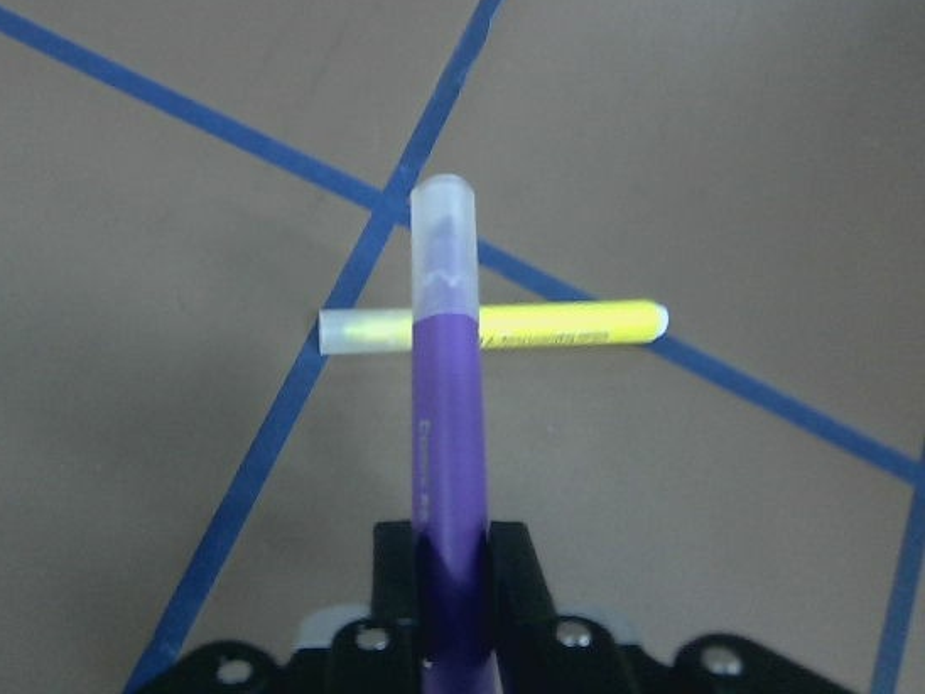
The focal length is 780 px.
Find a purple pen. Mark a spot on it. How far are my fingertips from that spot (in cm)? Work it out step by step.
Where the fingertips would meet: at (449, 572), depth ≈ 16.0 cm
Purple pen: at (446, 368), depth ≈ 16.6 cm
Forward = object depth - fingertip depth = 16.6 - 16.0 = 0.6 cm
Right of the fingertips ≈ 0.0 cm
Down from the fingertips ≈ -4.1 cm
Straight-line distance = √(forward² + right² + down²) = √(0.6² + 0.0² + (-4.1)²) = 4.1 cm
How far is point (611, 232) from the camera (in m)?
0.33
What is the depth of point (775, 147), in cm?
36.1
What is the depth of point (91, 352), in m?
0.28
